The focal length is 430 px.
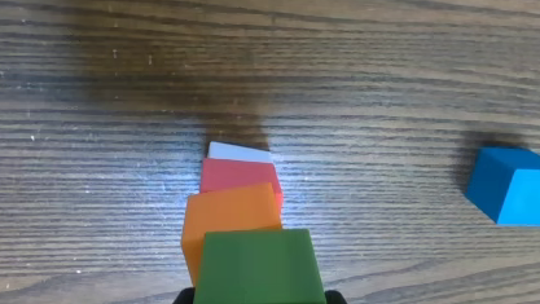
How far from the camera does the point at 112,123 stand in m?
0.170

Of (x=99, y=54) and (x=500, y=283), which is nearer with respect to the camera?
(x=99, y=54)

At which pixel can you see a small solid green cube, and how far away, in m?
(257, 277), 0.089 m

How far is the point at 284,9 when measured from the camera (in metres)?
0.164

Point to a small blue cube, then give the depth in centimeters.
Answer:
[518, 186], 17.2 centimeters

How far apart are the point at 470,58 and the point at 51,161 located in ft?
0.583

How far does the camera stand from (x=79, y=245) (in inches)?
7.35

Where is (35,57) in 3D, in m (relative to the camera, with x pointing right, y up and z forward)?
(-0.087, 0.035, 0.159)

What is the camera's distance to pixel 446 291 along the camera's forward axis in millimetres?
220

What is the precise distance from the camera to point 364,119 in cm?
18.2

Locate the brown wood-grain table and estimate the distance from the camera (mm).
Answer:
(9,98), 163 mm

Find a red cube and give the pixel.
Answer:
(237, 176)

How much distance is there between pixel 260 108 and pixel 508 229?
0.140 metres

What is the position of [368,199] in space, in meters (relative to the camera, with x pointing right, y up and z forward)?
(0.045, -0.022, 0.195)

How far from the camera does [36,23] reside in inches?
6.12

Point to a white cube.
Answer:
[236, 150]

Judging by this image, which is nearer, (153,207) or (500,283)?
(153,207)

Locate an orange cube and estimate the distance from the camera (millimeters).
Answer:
(231, 221), 117 millimeters

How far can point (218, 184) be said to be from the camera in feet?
0.459

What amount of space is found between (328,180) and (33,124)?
0.124 meters

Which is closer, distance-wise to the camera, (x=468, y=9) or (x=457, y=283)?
(x=468, y=9)

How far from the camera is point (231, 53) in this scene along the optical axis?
16.7 centimetres

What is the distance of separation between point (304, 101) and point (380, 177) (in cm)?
5.1
